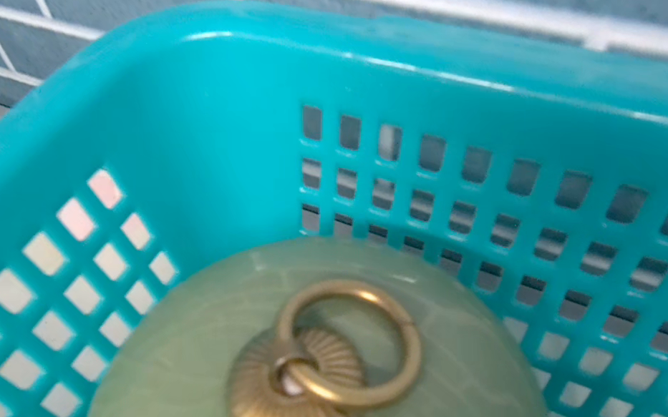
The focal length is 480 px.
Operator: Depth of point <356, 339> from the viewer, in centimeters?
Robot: 7.9
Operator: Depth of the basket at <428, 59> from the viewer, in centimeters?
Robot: 11.3
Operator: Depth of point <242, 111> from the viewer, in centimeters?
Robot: 13.2
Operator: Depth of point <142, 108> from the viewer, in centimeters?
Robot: 12.3
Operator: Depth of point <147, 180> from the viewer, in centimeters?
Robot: 12.8
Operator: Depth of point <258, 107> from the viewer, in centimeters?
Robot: 13.1
